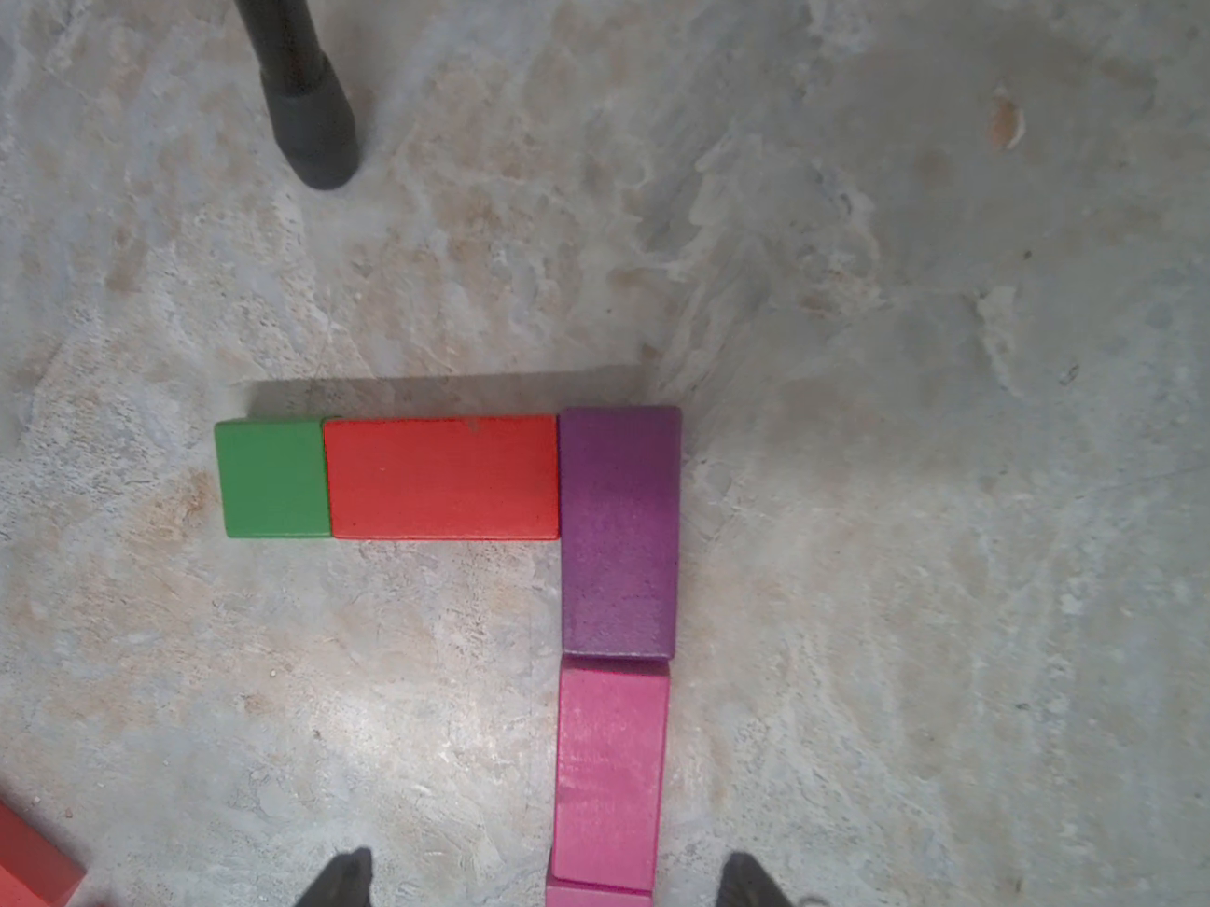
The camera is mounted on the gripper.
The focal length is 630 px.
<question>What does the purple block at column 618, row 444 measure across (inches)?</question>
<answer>1.2</answer>
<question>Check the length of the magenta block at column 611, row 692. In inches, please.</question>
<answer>2.5</answer>
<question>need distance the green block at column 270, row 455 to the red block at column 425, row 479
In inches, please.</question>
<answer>1.7</answer>
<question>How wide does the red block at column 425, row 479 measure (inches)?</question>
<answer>1.1</answer>
